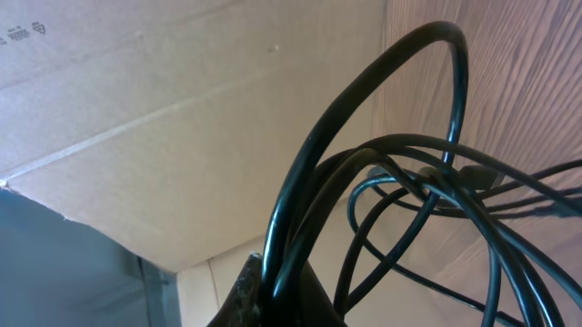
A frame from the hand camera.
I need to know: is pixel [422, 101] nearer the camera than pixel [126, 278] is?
yes

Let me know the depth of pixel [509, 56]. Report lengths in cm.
36cm

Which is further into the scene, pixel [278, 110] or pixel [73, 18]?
pixel [278, 110]

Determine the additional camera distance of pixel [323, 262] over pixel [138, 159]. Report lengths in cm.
49cm

